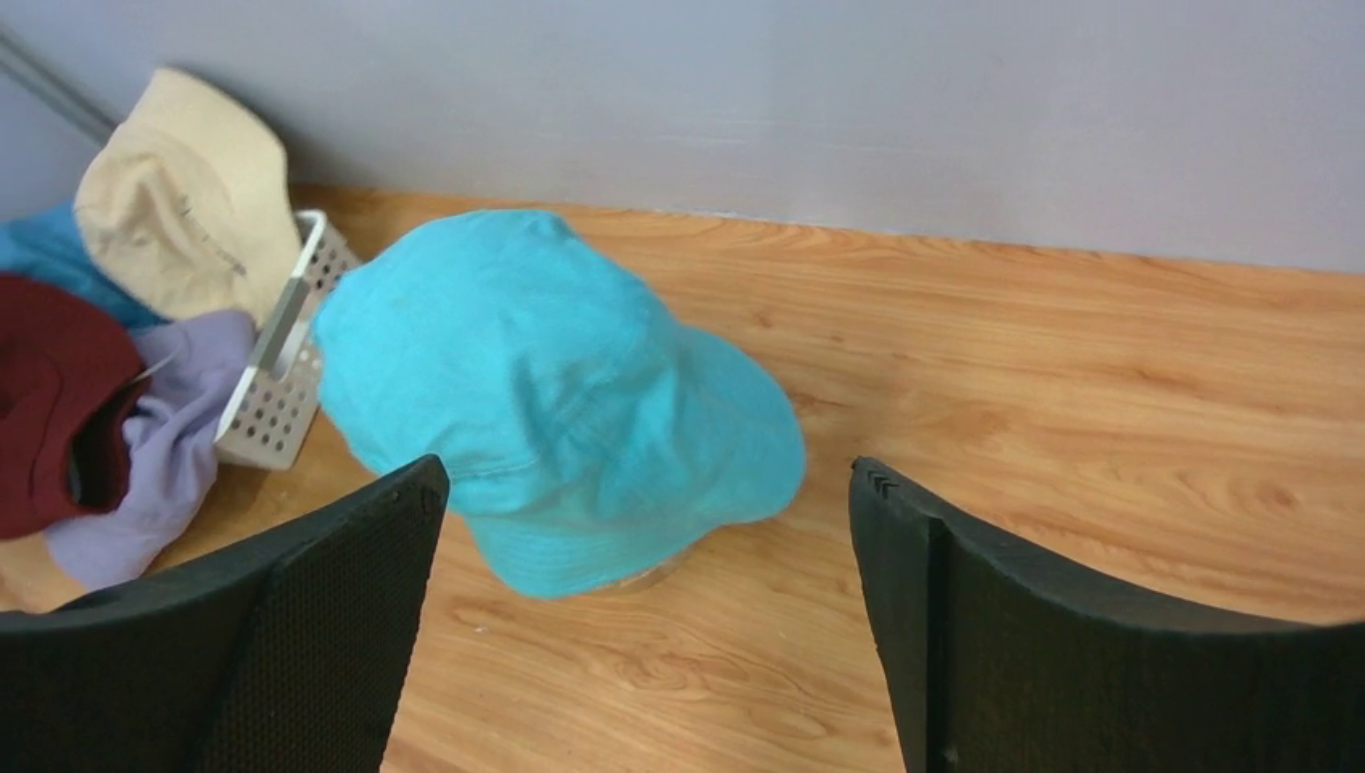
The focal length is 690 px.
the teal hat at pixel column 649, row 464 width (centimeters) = 12.1
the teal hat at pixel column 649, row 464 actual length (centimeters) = 19.9
